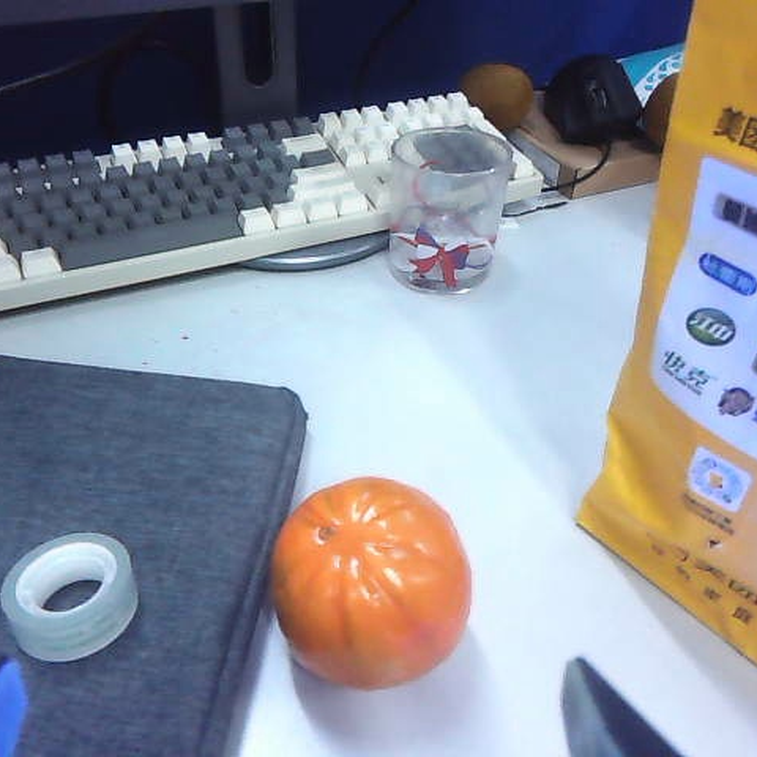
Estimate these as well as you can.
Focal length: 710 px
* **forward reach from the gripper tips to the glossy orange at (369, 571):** 11.9 centimeters
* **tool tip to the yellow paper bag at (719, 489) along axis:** 13.6 centimeters
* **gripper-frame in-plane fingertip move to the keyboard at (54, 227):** left 19.5 centimeters; down 6.3 centimeters
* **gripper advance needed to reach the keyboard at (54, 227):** 39.9 centimeters
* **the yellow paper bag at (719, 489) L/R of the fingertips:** right
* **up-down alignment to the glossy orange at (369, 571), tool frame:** down 9.8 centimeters
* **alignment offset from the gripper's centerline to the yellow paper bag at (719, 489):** right 13.4 centimeters; down 7.5 centimeters
